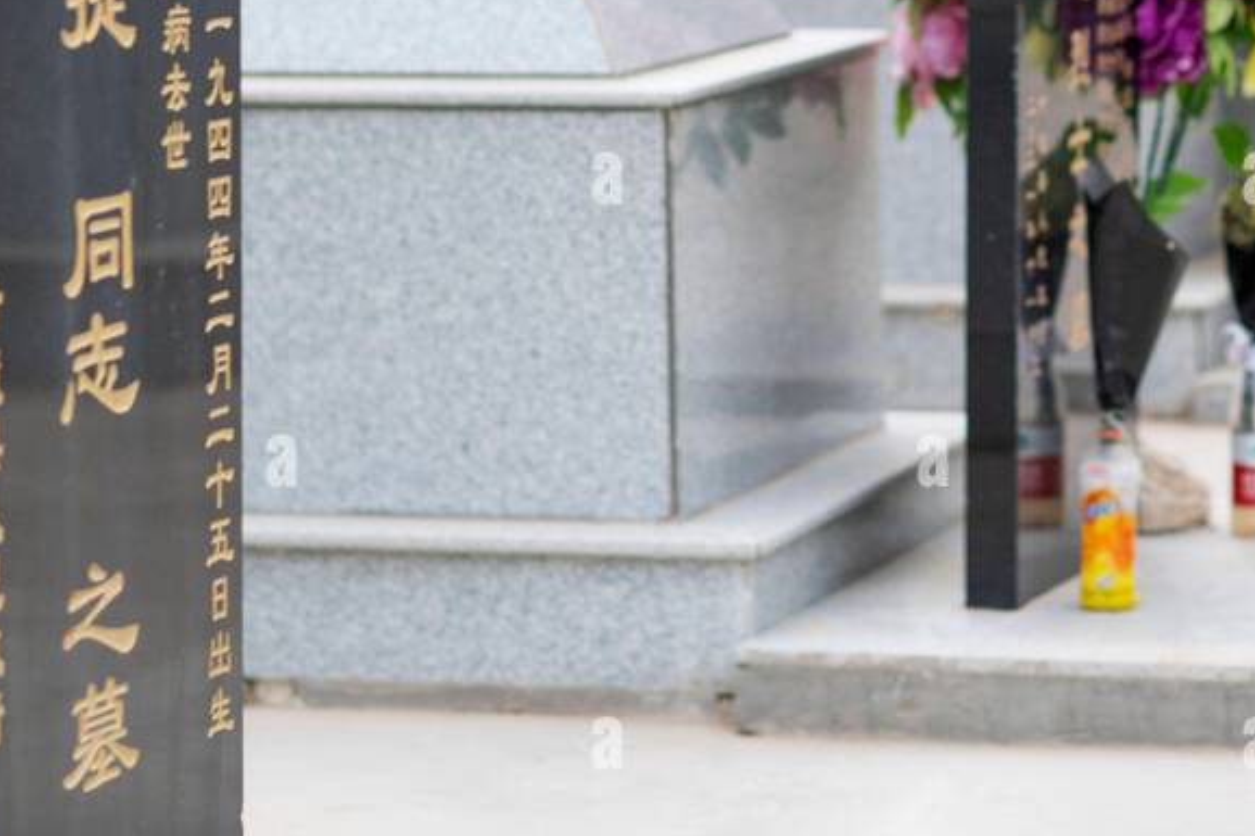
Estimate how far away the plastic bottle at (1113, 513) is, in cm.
609.4
